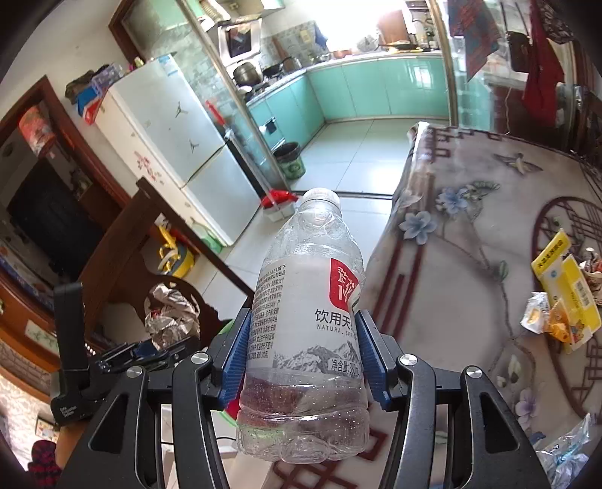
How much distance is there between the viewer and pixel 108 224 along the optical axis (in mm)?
1609

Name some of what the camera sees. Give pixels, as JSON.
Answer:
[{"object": "clear plastic bottle", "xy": [307, 324]}, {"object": "yellow carton", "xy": [568, 293]}]

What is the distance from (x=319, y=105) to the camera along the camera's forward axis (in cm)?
231.8

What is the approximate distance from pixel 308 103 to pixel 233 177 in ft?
4.464

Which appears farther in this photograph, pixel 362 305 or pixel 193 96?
pixel 193 96

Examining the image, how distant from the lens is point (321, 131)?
7.873 feet

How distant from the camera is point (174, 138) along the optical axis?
1106 mm

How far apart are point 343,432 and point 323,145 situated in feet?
7.872

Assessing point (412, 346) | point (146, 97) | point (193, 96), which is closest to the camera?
point (412, 346)

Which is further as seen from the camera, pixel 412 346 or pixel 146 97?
pixel 146 97

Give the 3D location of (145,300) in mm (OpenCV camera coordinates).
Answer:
(-352, 105, 431)

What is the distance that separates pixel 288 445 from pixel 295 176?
77.69 inches

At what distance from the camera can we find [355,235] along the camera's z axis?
1311mm

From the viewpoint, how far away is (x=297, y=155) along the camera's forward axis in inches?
69.97

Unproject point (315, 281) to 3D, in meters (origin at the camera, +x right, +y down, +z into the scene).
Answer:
(0.006, 0.013, 0.107)

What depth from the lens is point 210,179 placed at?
1400mm

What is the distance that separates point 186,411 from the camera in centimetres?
5.0

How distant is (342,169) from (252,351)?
1.863 metres
